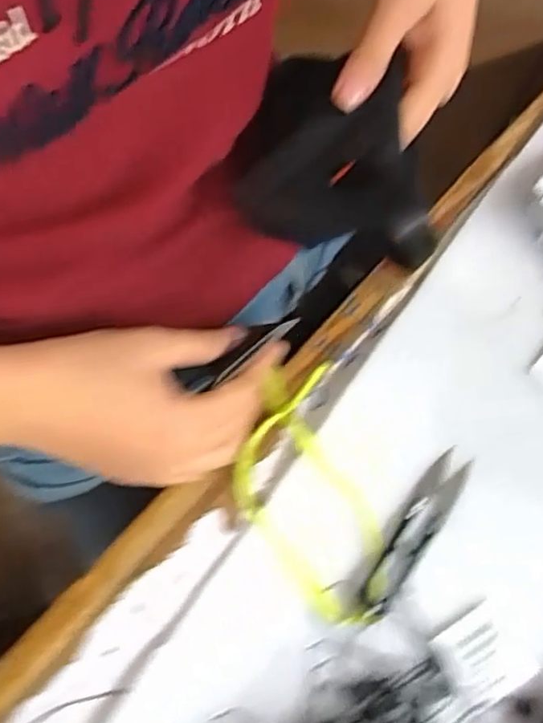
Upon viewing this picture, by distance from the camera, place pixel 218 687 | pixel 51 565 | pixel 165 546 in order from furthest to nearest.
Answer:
pixel 51 565 > pixel 165 546 > pixel 218 687

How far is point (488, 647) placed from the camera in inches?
12.82

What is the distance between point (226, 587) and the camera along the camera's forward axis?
1.080 feet

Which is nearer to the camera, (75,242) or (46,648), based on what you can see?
(75,242)

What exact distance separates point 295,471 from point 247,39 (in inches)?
8.79

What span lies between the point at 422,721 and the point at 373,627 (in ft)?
0.170

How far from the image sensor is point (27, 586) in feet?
2.237

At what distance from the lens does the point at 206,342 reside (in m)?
0.313

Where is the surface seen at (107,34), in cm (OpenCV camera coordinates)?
(-5.8, -11.6, 21.6)

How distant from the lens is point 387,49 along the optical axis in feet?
0.967

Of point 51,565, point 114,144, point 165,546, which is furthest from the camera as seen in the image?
point 51,565

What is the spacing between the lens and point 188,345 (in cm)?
30.5

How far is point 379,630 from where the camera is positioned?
0.329m

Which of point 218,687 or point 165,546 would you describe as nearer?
point 218,687

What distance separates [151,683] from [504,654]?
7.28 inches

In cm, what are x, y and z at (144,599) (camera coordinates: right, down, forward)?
(-6.8, 12.8, 32.9)

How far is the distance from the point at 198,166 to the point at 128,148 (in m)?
0.034

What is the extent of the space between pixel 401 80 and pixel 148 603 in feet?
0.974

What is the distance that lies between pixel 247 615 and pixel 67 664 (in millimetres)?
96

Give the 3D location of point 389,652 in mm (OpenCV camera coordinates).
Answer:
(63, 155, 327)

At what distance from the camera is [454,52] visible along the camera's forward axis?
0.297 m

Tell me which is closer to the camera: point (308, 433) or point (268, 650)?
point (268, 650)

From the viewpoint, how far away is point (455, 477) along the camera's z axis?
0.356m
